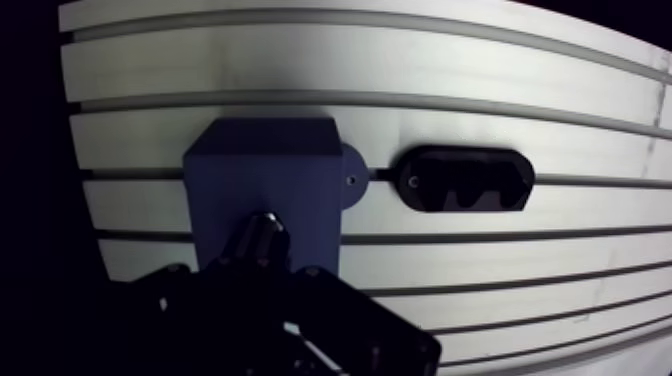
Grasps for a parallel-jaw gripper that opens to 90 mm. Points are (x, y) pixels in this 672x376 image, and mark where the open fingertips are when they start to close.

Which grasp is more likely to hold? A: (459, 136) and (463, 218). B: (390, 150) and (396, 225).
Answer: A

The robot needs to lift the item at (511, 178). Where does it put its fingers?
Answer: [[468, 214], [469, 141]]

